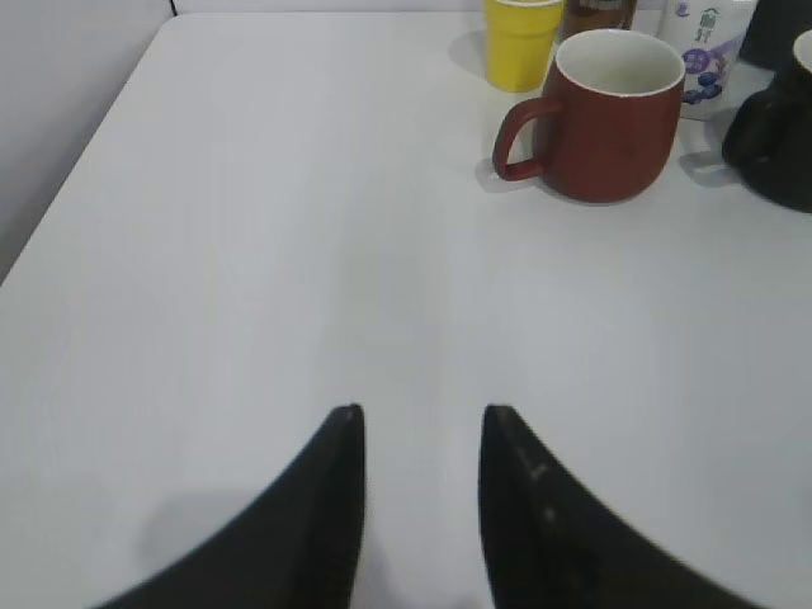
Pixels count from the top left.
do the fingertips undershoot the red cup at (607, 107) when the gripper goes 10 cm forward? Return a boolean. True
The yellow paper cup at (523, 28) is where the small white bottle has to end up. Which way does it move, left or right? Left
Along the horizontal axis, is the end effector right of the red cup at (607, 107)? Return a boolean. False
